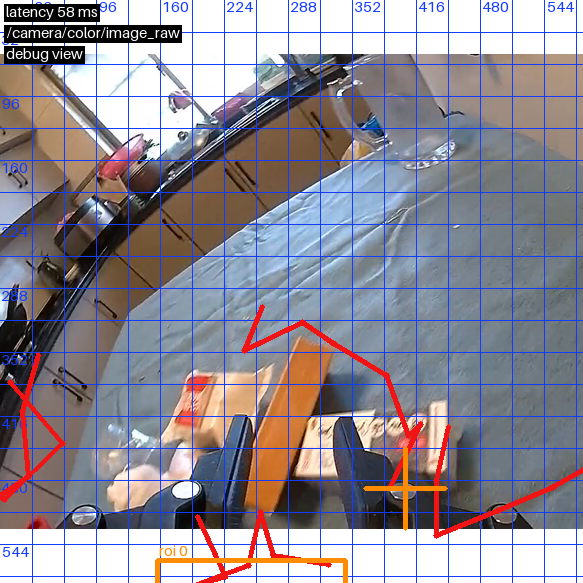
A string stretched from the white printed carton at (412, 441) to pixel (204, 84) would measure 1.993 m.
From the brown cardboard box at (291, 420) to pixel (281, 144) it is 1.303 m.
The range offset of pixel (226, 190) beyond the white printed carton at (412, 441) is 1.260 m.
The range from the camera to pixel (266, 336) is 0.309 m.
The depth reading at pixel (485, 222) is 0.250 m.
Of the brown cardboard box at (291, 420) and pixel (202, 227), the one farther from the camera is pixel (202, 227).
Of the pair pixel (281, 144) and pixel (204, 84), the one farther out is pixel (204, 84).
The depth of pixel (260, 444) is 0.164 m.
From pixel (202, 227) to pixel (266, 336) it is 1.277 m.
